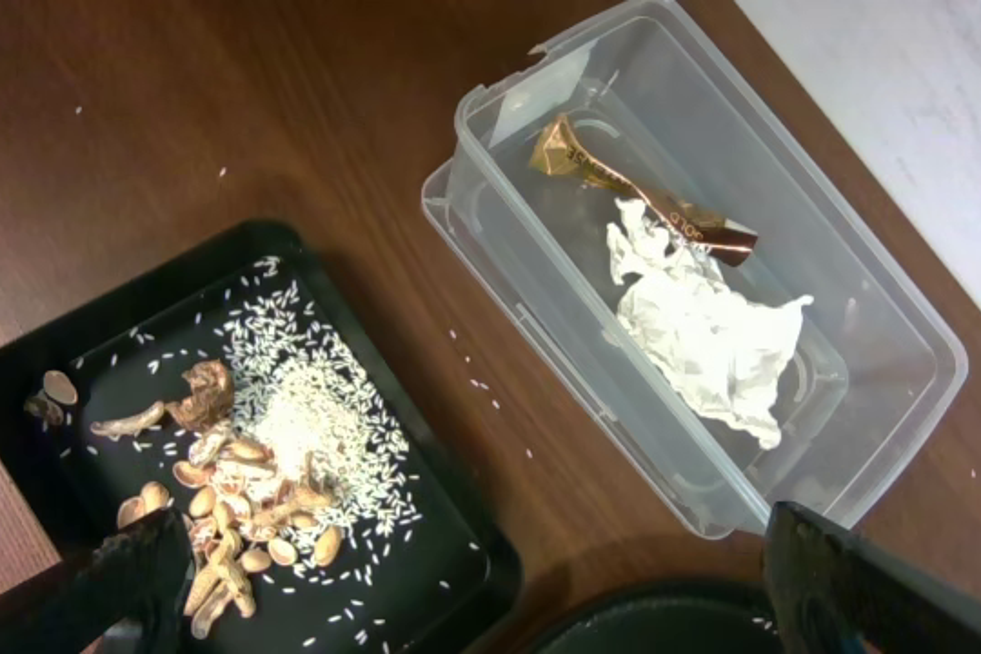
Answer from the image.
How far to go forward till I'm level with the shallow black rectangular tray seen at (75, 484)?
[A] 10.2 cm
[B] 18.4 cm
B
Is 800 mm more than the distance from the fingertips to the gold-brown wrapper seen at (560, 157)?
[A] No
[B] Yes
B
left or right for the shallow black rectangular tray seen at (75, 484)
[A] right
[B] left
B
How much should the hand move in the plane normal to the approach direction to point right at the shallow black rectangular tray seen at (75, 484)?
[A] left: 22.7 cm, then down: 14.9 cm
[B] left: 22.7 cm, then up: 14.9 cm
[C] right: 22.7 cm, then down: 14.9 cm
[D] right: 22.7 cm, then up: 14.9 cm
A
